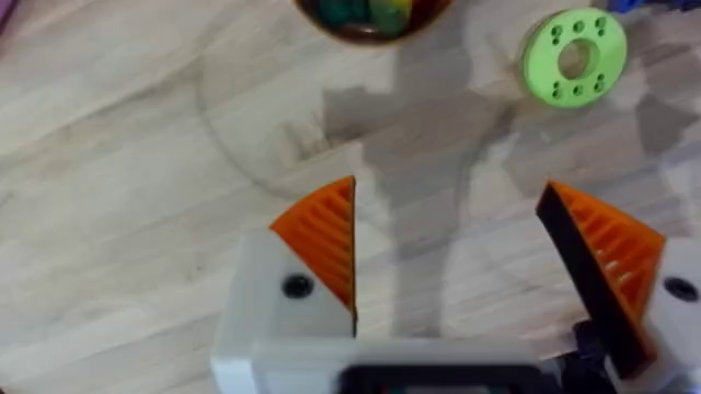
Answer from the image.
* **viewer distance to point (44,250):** 0.479 m
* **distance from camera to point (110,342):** 0.503 m
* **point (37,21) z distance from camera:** 0.417 m
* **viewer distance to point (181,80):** 0.426 m
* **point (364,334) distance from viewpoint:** 0.486 m
